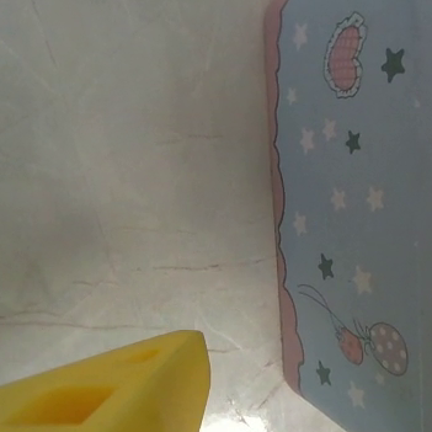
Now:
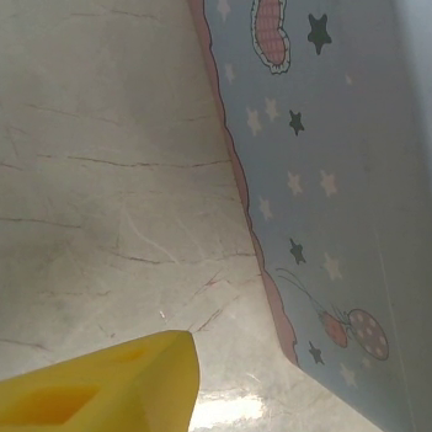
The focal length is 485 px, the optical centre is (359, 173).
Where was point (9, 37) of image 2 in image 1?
[107, 171]
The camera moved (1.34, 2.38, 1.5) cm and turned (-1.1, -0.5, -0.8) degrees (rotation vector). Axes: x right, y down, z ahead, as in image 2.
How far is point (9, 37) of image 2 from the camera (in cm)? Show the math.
Same point in image 1: (107, 171)
Lens distortion: too large to triangulate
Depth by eye ≈ 9.6 cm
